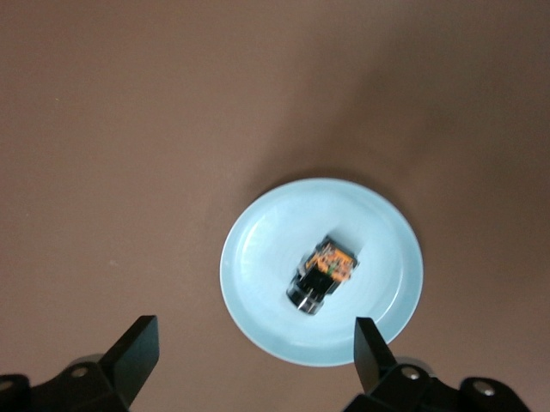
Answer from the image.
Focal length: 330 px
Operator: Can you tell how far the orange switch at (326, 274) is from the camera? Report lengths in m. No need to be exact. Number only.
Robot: 0.29
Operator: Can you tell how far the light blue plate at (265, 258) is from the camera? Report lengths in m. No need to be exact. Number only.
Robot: 0.32
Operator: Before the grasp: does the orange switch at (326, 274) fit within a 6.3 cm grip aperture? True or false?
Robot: true
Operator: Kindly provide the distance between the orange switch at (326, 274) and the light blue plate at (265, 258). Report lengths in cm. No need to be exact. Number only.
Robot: 6
